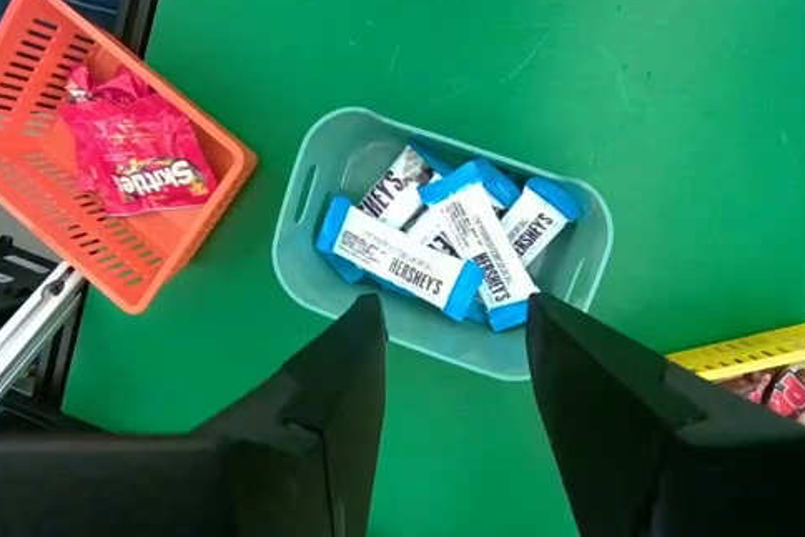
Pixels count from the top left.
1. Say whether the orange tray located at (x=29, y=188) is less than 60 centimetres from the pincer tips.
Yep
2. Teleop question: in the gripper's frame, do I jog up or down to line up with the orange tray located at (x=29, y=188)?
Down
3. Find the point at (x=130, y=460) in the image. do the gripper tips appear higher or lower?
Higher
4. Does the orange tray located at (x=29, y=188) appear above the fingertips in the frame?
Yep
